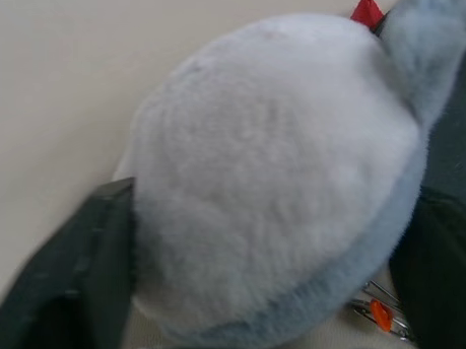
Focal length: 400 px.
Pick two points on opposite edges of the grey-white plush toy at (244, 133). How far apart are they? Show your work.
Actual span ~ 6.3 cm
Edge pixels: (147, 100), (417, 194)
Span in pixels = sqrt((417 - 147)**2 + (194 - 100)**2) = 286 px
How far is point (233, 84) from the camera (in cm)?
8.2
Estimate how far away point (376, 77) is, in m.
0.075
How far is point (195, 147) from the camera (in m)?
0.080
